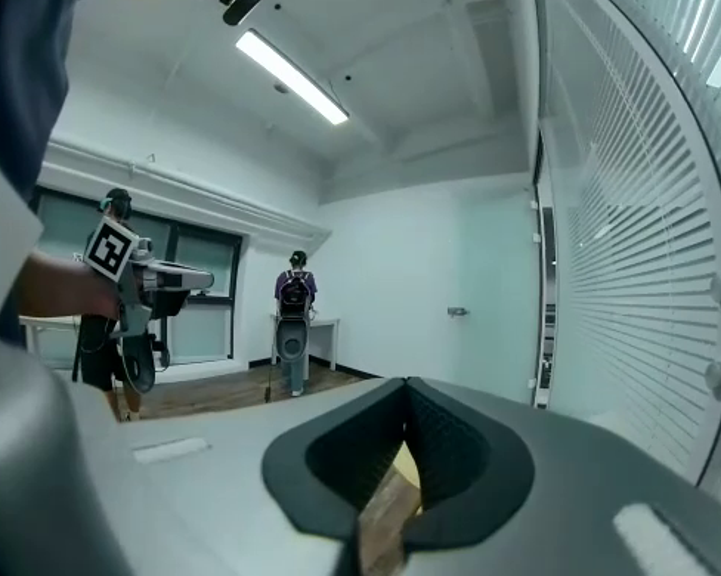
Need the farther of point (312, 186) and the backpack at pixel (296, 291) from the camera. point (312, 186)
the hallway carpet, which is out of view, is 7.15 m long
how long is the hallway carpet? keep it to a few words 7.15 m long
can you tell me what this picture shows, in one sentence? a wide-angle view from a gripper in a white-walled room, with a handheld device with a square black-and-white marker on the left, two people further back, a glass door and window blinds on the right.
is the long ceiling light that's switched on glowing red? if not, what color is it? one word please white
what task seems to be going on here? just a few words people using or testing handheld grippers
